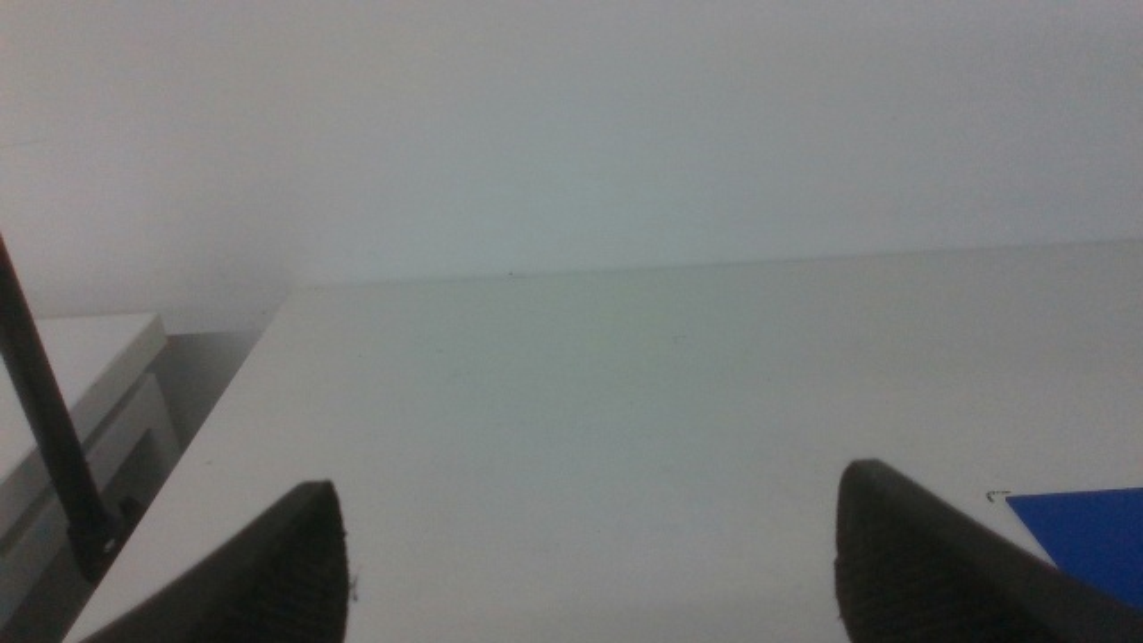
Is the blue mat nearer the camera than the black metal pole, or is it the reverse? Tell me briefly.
Pretty sure it's the blue mat.
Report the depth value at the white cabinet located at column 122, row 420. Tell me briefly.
I'd estimate 559 millimeters.
